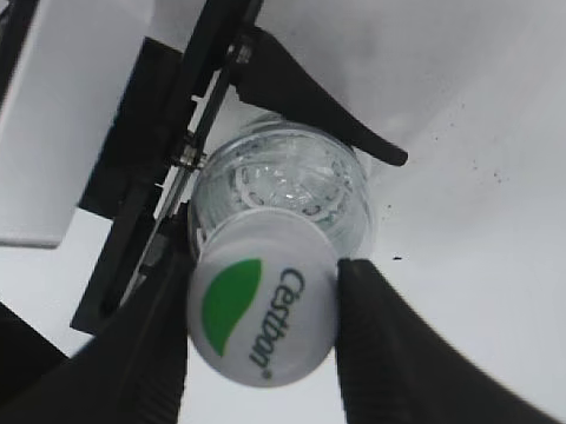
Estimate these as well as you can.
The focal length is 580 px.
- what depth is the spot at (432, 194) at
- 280 mm.
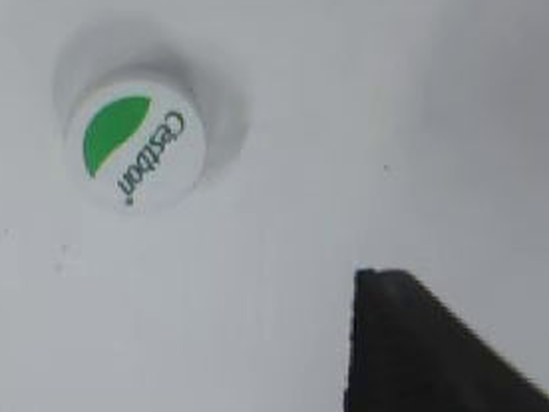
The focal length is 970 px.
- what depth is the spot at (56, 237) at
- 214 mm.
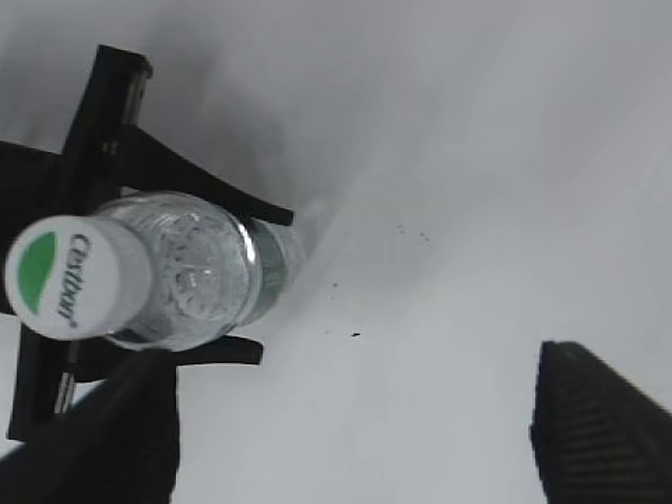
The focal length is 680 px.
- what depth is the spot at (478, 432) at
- 335 mm.
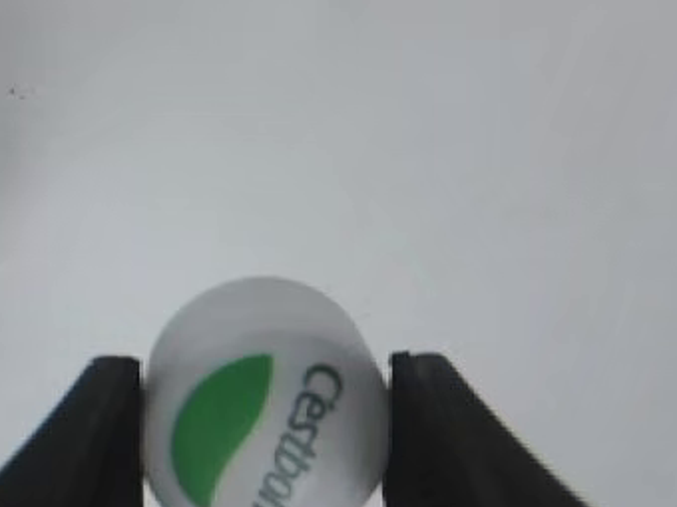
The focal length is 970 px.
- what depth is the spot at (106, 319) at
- 298 mm.
